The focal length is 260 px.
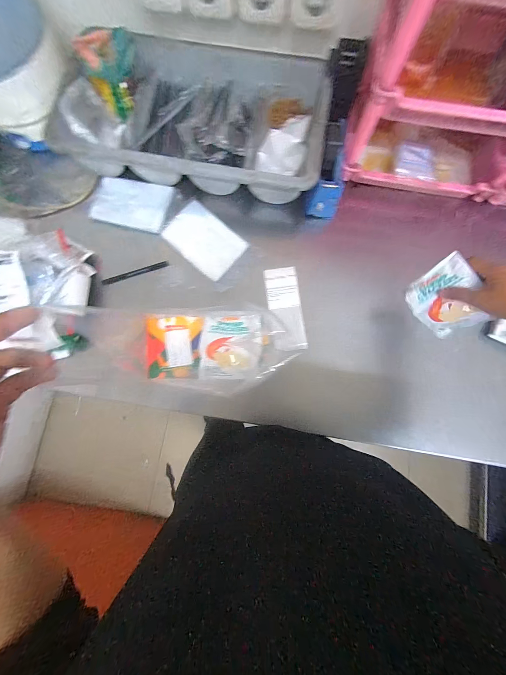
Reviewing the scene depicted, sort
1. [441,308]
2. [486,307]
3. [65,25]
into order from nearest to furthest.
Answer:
[486,307] → [441,308] → [65,25]

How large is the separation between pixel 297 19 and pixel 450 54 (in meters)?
0.244

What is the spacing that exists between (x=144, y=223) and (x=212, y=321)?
0.278 metres

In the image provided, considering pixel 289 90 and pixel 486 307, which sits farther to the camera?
pixel 289 90

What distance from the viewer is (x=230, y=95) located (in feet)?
1.582

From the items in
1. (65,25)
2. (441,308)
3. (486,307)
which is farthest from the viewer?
(65,25)

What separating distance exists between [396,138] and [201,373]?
0.647m

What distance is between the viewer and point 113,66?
469 millimetres

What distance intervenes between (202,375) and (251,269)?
242 millimetres

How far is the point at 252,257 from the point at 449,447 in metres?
0.558

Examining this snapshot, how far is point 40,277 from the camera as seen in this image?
42.6cm

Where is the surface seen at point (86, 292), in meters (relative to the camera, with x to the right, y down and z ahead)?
(-0.311, -0.083, 0.484)

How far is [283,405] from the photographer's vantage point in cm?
65.6

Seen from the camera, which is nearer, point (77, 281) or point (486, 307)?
point (486, 307)

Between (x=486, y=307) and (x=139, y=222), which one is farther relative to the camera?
(x=139, y=222)

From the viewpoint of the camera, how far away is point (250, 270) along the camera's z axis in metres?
0.521

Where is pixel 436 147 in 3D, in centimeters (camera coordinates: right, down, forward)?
(38.0, -39.2, 53.6)

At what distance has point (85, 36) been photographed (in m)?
0.457

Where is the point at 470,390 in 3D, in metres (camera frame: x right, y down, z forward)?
(0.435, 0.106, 0.517)

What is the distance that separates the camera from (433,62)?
41.0 cm

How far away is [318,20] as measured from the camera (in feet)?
1.373

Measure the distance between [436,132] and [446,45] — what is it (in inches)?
6.27

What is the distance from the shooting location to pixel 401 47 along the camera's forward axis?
32.2 cm
